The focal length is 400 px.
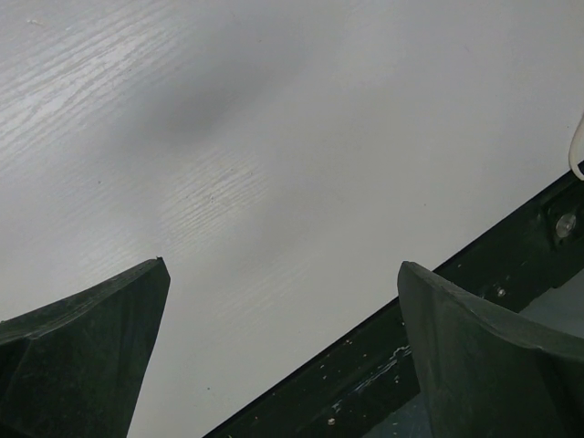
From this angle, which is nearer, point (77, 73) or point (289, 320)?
point (77, 73)

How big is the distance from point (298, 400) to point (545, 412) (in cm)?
37.5

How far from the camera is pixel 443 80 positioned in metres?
0.342

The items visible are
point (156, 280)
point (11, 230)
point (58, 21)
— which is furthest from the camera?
point (11, 230)

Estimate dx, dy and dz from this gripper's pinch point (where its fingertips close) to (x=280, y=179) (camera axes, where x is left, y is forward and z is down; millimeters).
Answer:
(6, 172, -50)

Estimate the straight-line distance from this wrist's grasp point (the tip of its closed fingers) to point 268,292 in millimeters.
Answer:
208

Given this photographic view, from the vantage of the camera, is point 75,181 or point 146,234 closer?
point 75,181

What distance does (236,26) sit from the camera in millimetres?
276

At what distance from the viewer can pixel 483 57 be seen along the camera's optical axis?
13.69 inches

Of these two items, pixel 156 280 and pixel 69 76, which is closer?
pixel 156 280

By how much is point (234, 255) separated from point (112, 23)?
18.5cm

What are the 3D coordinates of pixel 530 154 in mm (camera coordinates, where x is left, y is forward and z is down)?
(-245, 402, -66)

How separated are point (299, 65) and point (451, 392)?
0.847ft

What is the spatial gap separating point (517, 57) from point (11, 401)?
1.403 ft

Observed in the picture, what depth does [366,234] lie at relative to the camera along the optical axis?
1.201 ft

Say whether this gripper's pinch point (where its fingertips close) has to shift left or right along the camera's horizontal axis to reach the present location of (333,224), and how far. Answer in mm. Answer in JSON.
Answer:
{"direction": "right", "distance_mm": 40}

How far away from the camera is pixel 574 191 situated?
16.97 inches

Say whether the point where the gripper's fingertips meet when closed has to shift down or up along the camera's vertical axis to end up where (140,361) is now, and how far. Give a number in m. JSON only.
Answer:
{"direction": "down", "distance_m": 0.027}

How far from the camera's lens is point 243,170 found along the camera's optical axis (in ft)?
1.014

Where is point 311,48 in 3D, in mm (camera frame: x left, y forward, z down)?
(-15, 297, -127)

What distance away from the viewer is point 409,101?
1.106 feet

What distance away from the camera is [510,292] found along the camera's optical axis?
45.3 centimetres

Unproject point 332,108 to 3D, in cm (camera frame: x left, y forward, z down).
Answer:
(-3.2, 31.7, -8.9)

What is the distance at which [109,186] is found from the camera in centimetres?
28.1

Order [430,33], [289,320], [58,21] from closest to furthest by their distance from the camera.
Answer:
[58,21]
[430,33]
[289,320]

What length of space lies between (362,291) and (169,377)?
19.3 centimetres

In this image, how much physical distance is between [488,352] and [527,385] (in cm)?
1.4
